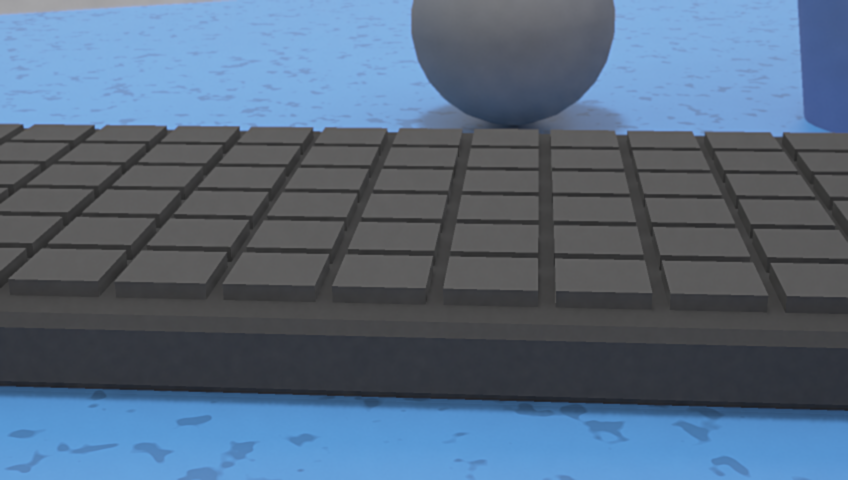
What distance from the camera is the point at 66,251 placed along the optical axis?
0.23m

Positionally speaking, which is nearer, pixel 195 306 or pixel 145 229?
pixel 195 306

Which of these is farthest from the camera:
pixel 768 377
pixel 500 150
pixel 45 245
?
pixel 500 150

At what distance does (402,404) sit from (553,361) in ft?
0.09

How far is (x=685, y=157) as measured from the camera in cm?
29.2

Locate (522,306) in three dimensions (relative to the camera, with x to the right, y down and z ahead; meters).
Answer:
(0.017, 0.011, 0.215)

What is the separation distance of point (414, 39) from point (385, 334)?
188mm

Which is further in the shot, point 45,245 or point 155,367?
point 45,245

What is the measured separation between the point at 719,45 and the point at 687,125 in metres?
0.14

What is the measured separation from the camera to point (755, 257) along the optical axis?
0.24 meters

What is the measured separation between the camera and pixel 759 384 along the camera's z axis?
8.09 inches

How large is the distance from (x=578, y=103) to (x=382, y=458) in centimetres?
24.6

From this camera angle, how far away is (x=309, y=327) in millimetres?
210

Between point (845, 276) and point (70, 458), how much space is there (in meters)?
0.13

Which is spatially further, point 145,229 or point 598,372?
point 145,229

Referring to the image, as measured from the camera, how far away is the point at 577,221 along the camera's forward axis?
9.79 inches

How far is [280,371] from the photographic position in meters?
0.21

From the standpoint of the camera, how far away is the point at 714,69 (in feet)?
1.54

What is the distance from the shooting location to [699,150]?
30.0 cm

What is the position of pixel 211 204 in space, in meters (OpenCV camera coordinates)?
(-0.044, -0.007, 0.261)

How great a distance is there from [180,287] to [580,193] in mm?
90

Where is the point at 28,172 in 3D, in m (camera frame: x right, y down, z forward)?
(-0.089, -0.015, 0.285)

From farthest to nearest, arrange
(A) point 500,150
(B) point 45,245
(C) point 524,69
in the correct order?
(C) point 524,69
(A) point 500,150
(B) point 45,245
